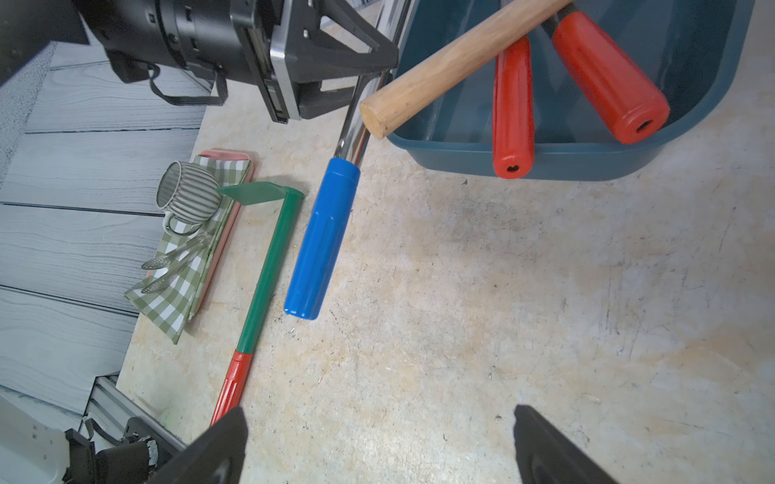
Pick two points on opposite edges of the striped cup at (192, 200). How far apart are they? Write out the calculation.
True size ≈ 11.0 cm
Edge pixels: (156, 195), (219, 205)
Size in pixels = √((219 - 156)² + (205 - 195)²) = 64 px
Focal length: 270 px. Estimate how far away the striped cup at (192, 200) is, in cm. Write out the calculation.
Distance = focal length · true size / size in pixels = 270 · 11.0 / 64 = 46.4 cm
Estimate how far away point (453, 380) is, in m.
0.25
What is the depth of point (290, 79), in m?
0.18
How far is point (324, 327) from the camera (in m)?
0.34
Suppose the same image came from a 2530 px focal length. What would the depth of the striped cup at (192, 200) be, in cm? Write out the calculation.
Distance = focal length · true size / size in pixels = 2530 · 11.0 / 64 = 434.8 cm
